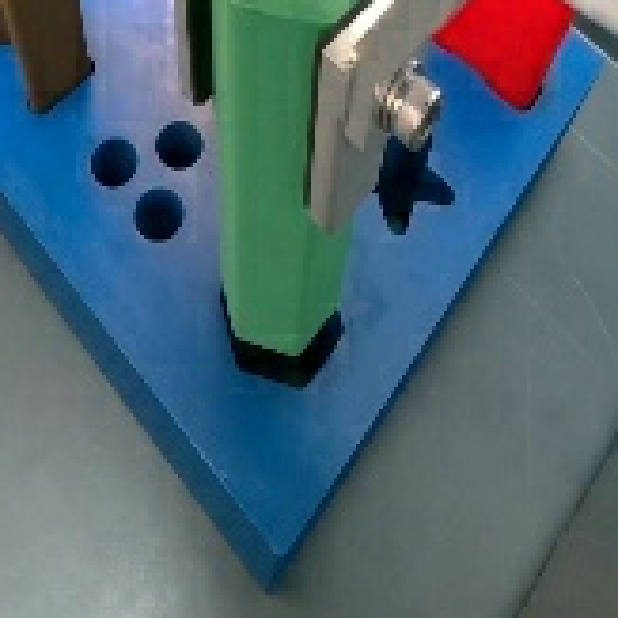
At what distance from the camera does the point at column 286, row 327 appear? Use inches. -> 7.2 inches
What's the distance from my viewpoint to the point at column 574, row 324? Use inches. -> 11.3 inches
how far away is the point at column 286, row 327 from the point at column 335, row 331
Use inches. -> 1.3 inches
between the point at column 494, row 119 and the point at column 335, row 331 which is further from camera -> the point at column 494, row 119
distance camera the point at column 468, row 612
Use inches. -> 9.2 inches
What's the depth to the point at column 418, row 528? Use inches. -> 9.5 inches
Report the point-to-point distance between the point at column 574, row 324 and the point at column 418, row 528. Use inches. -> 4.3 inches
